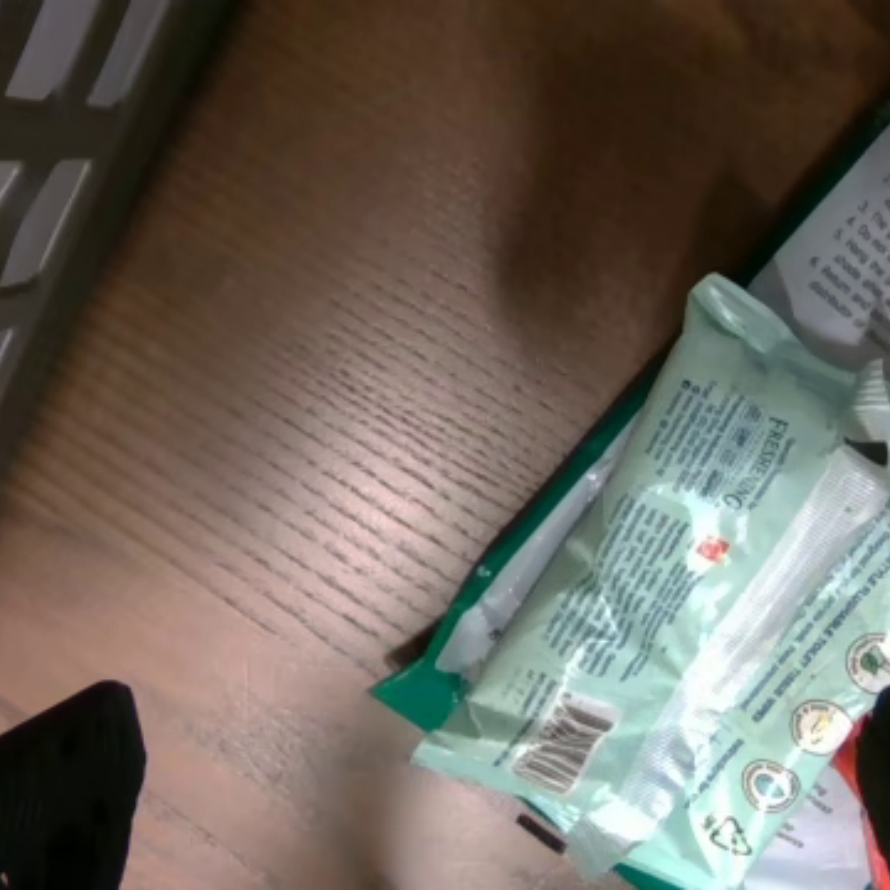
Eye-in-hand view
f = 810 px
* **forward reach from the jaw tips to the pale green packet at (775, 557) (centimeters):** 6.5
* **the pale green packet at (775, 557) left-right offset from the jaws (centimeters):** 5.7 right
